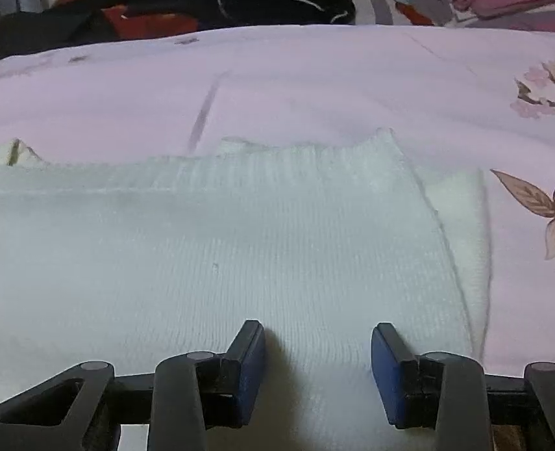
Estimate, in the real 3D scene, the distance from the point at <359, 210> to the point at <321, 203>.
1.8 cm
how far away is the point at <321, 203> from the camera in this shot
22.3 cm
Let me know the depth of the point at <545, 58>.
33.8 cm
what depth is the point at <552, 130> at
26.8 cm
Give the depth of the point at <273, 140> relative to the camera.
27.2 cm
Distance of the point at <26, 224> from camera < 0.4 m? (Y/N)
Y
